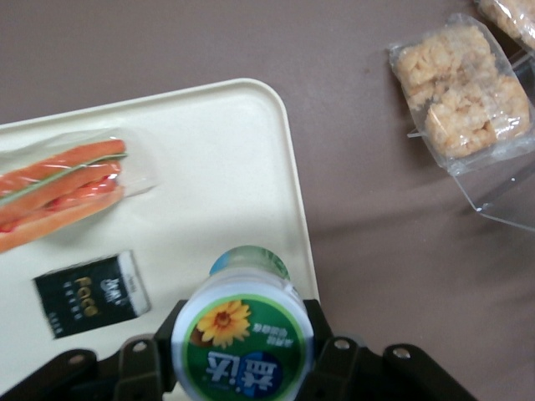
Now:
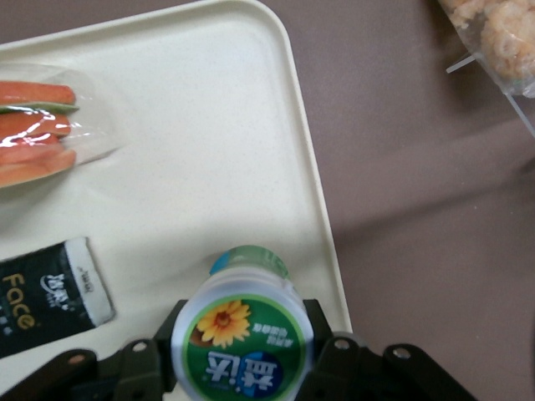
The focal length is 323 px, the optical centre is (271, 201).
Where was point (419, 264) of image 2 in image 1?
[379, 281]
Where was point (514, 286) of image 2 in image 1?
[452, 300]
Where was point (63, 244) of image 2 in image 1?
[116, 257]
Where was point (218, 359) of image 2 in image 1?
moved
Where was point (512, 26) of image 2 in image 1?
[443, 121]
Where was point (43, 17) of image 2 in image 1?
[104, 87]
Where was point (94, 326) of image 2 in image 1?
[136, 316]
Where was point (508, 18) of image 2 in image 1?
[441, 116]
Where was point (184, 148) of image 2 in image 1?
[205, 187]
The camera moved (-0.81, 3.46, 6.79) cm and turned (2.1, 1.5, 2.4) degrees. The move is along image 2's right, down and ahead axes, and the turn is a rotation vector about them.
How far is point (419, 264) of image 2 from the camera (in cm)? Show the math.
Match in image 1: (379, 281)
Lens distortion: small
Without the rotation = (379, 281) rotated by (-2.1, -1.5, -2.4) degrees = (374, 288)
Disparity in x = 374 − 419 = -45 px
Pixels from centre = 374 − 271 = 103 px
Depth = (focal length × move right − pixels from centre × move ahead) ÷ disparity = (323 × (-0.81) − 103 × 6.79) ÷ (-45) = (-261.63 − 699.37) ÷ (-45) = -961 ÷ (-45) = 21.4 cm
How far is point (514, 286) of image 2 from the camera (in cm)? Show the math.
Match in image 1: (452, 300)
Lens distortion: small
Without the rotation = (452, 300) rotated by (-2.1, -1.5, -2.4) degrees = (447, 304)
Disparity in x = 447 − 514 = -67 px
Pixels from centre = 447 − 271 = 176 px
Depth = (focal length × move right − pixels from centre × move ahead) ÷ disparity = (323 × (-0.81) − 176 × 6.79) ÷ (-67) = (-261.63 − 1195.04) ÷ (-67) = -1456.67 ÷ (-67) = 21.7 cm
